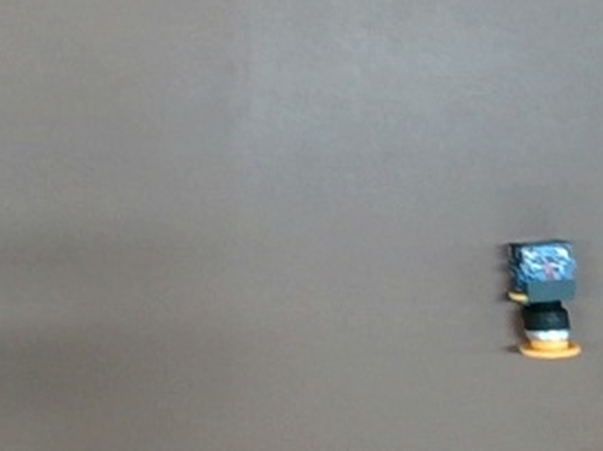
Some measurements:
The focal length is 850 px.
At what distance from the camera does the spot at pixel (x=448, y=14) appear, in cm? Maybe 59.3 cm.
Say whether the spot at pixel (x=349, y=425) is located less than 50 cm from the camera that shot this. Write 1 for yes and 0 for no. 0
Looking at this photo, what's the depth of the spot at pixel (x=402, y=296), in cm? 61.0 cm or so.
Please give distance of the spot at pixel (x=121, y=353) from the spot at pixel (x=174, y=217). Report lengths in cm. About 10.3 cm apart.
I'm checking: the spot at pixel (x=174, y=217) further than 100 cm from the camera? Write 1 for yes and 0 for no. 0
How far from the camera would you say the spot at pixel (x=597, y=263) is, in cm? Approximately 62.2 cm.
